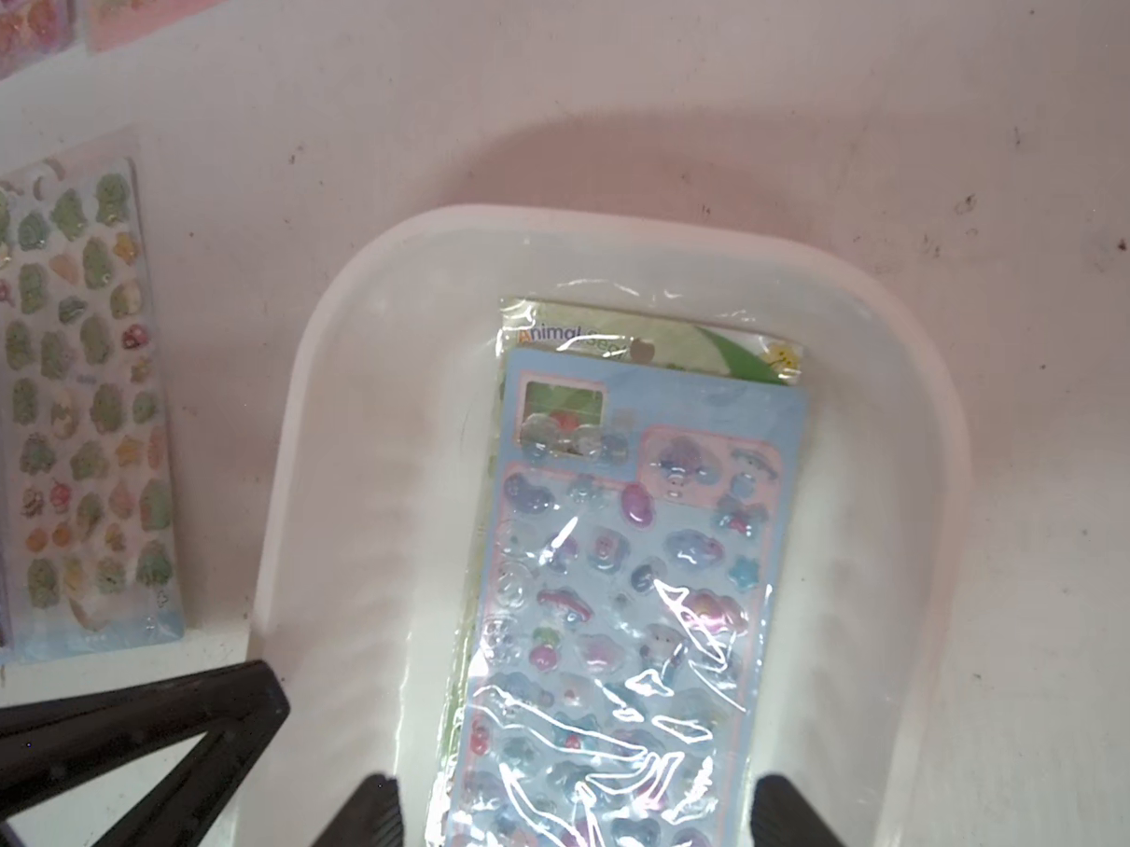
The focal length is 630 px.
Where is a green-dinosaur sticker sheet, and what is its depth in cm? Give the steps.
Position in the image: (82, 476)
Opposite edges: (50, 164), (102, 649)
Apparent size = √((102 - 50)² + (649 - 164)²) = 488 px
Real size ≈ 19.9 cm
Distance = focal length · real size / apparent size = 630 · 19.9 / 488 = 25.7 cm
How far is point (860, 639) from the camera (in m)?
0.20
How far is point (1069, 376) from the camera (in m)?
0.18
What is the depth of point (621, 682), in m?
0.21
